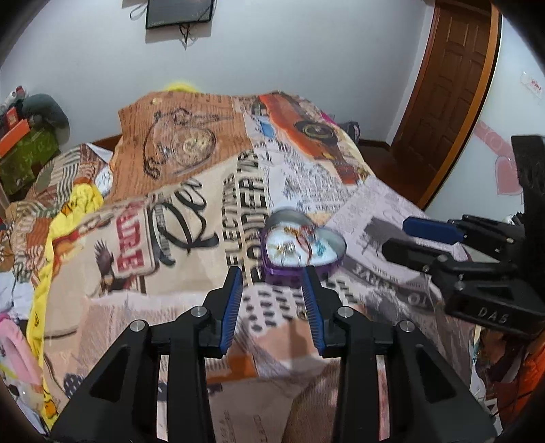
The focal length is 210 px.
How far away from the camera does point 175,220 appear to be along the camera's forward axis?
28.0 centimetres

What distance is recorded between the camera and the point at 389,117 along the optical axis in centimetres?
178.1

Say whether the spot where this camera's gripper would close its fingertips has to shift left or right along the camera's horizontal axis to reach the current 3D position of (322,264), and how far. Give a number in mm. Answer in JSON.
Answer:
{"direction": "right", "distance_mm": 51}

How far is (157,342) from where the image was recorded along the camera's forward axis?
6.2cm

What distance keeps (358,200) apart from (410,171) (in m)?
1.939

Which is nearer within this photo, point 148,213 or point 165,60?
point 148,213

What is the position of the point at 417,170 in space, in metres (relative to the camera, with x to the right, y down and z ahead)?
(1.432, -0.483, 1.686)

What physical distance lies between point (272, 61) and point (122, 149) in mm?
1184

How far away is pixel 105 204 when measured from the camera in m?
0.407

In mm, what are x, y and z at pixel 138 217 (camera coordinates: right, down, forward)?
(-196, -2, 260)

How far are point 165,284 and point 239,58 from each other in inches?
55.85

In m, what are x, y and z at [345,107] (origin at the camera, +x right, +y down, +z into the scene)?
(0.647, -0.991, 1.593)

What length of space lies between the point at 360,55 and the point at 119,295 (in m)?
1.963

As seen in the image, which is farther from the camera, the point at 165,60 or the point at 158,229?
the point at 165,60

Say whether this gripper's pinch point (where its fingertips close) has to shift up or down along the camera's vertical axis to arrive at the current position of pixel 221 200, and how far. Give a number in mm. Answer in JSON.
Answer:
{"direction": "up", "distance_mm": 64}

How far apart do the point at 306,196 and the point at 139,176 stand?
435 mm

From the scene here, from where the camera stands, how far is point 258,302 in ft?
0.645

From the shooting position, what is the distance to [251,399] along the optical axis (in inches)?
4.94

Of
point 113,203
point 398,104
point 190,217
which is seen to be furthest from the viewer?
point 398,104

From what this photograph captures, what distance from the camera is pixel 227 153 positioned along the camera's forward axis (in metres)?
0.501

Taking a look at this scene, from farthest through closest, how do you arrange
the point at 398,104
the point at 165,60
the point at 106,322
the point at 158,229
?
the point at 398,104, the point at 165,60, the point at 158,229, the point at 106,322

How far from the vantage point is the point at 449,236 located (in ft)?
0.424

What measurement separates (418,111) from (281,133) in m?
1.819

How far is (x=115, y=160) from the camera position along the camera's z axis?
0.477 meters

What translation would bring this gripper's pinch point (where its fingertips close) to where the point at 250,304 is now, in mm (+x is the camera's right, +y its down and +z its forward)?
(-22, 51, 67)

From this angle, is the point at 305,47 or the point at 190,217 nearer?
the point at 190,217

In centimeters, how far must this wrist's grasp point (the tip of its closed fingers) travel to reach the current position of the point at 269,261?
7.0
